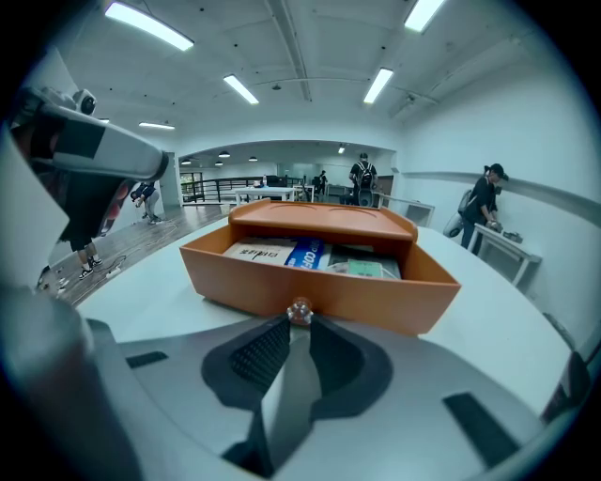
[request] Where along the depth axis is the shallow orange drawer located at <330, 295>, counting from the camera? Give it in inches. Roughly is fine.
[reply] 4
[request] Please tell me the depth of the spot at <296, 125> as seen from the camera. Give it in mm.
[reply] 3446
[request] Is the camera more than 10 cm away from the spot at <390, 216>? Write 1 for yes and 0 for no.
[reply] 1
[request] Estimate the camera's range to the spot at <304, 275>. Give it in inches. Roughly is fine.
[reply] 4
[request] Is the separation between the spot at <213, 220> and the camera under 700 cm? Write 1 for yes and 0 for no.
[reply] 1
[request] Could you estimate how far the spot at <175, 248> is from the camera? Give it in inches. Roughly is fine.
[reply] 10
